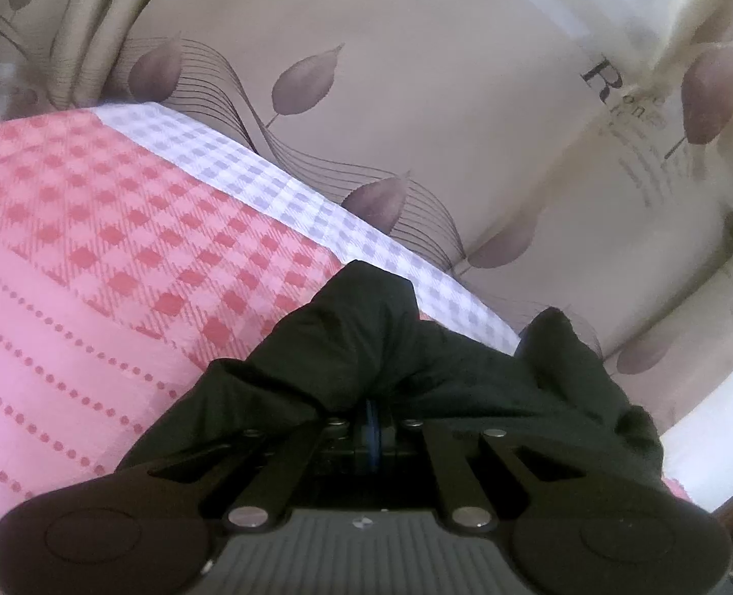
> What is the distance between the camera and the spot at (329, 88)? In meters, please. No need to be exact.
0.33 meters.
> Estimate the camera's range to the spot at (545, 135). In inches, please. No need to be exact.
13 inches.
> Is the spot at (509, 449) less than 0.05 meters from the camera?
No.
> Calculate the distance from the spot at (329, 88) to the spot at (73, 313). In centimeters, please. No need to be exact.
31 centimeters.
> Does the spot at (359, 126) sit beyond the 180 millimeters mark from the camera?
Yes.
